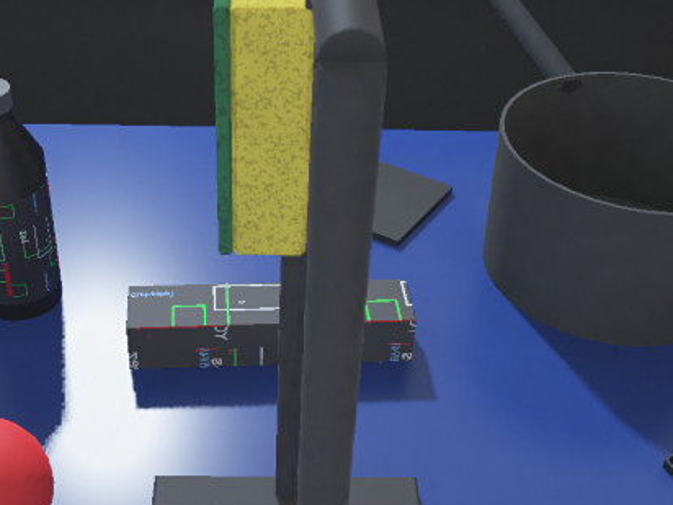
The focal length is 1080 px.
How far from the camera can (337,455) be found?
0.851ft

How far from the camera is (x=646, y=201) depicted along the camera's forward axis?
92.8 centimetres

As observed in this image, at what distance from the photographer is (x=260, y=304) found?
743 millimetres

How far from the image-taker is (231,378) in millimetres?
737

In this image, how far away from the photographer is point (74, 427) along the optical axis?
0.691m

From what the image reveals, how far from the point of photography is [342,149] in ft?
0.685

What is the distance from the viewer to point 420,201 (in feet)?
2.996

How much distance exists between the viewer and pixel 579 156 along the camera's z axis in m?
0.916

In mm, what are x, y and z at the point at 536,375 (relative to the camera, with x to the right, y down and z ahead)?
(138, 85, 756)

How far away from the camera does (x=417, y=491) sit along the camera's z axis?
0.650 meters
